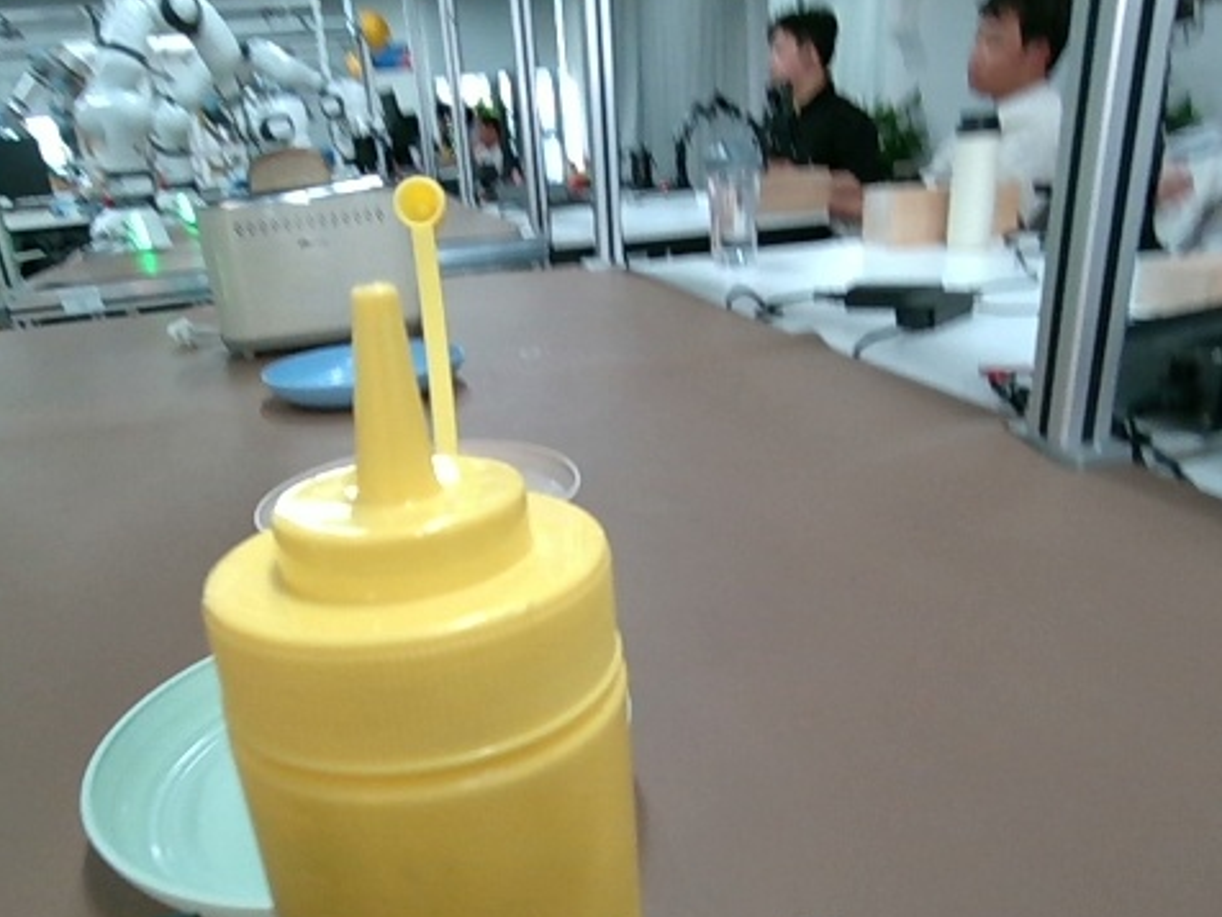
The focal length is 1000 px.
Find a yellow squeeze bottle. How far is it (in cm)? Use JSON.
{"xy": [417, 633], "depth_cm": 12.6}
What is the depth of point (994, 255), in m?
1.534
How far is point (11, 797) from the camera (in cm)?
38.8
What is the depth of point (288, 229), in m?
1.126
